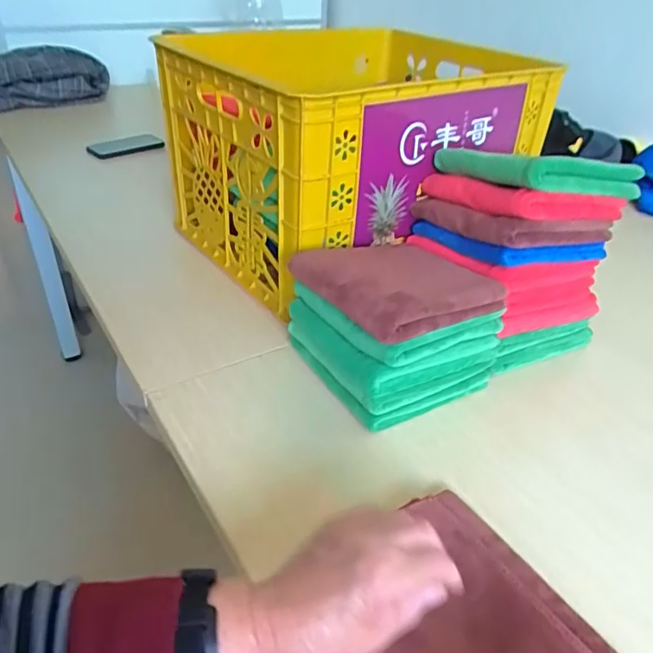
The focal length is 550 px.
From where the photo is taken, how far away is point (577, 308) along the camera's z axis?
674 mm

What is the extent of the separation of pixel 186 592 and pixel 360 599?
105mm

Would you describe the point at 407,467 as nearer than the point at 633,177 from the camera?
Yes

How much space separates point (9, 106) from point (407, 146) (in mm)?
1505

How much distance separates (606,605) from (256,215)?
556 millimetres

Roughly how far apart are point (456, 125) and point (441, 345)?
32.7cm

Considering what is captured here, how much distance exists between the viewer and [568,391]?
623mm

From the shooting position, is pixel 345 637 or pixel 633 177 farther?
pixel 633 177

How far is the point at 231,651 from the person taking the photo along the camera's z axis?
1.027 ft

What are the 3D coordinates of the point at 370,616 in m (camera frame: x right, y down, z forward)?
(0.025, 0.167, 0.316)

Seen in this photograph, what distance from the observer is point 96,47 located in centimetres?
236.6

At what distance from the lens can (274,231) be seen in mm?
694

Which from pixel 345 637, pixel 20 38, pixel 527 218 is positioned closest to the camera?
pixel 345 637

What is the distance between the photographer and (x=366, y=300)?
523 mm

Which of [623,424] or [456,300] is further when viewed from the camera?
[623,424]

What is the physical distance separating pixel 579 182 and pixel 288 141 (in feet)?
1.043

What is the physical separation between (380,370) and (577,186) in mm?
306

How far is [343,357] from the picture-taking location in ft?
1.890

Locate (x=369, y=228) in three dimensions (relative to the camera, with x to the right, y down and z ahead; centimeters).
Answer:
(5.4, -12.4, 69.6)

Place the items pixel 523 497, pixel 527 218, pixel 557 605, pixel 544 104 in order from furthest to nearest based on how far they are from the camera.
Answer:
pixel 544 104
pixel 527 218
pixel 523 497
pixel 557 605

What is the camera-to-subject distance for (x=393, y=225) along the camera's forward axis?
0.719 meters

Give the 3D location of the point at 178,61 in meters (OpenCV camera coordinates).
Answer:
(-0.217, -0.388, 0.803)

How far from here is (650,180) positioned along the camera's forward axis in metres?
1.203
